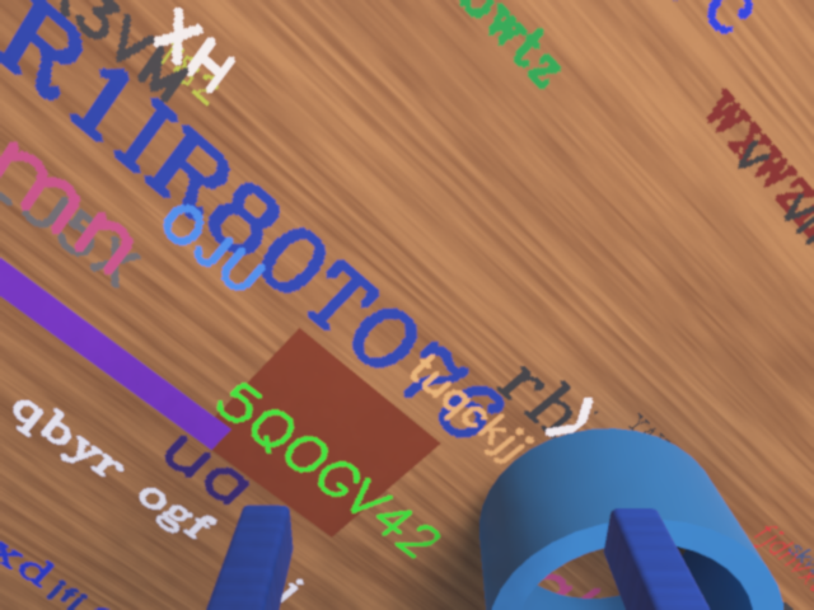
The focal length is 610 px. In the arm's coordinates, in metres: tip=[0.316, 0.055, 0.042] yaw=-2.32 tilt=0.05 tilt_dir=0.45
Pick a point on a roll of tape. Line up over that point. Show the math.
Roll of tape: pixel (576, 503)
Spot straight below the gripper: (444, 360)
Gap right in the image ≈ 0.043 m
Gap up in the image ≈ -0.031 m
Image right, in the arm's axes = (cos(yaw), sin(yaw)) = (cos(-2.32), sin(-2.32)) = (-0.681, -0.732)
Image up, in the arm's axes = (-sin(yaw), cos(yaw)) = (0.732, -0.681)
Move = gap right × image right + gap up × image up = 0.043 × (-0.681, -0.732) + (-0.031) × (0.732, -0.681) = (-0.052, -0.010) m
Goal = tip + move = (0.316, 0.055) + (-0.052, -0.010) = (0.264, 0.045) m
Distance to move = √((-0.052)² + (-0.010)²) = 0.053 m
Lined up before moving (within 0.02 m)? 0.053 ≥ 0.02, so no
